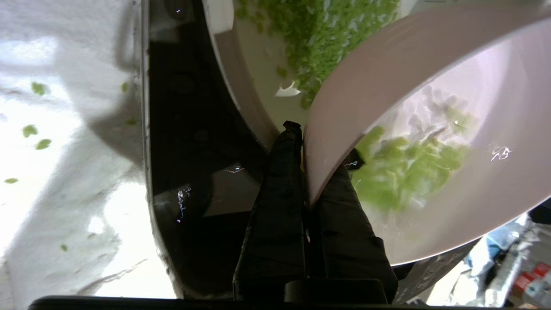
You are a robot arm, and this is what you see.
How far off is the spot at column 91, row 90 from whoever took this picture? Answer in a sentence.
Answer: The distance between the lens and the spot at column 91, row 90 is 231 mm.
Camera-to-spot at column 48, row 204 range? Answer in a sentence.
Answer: The photo places the spot at column 48, row 204 at a depth of 251 mm.
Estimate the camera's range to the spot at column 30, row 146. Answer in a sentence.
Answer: The distance from the camera to the spot at column 30, row 146 comes out to 229 mm.
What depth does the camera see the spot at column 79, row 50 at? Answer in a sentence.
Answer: Relative to the camera, the spot at column 79, row 50 sits at a depth of 217 mm.
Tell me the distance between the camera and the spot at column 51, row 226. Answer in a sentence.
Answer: The distance between the lens and the spot at column 51, row 226 is 259 mm.
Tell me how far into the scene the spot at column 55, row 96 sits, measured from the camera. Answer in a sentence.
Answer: The spot at column 55, row 96 sits 222 mm from the camera.
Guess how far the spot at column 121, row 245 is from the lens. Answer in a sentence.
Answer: Relative to the camera, the spot at column 121, row 245 sits at a depth of 294 mm.
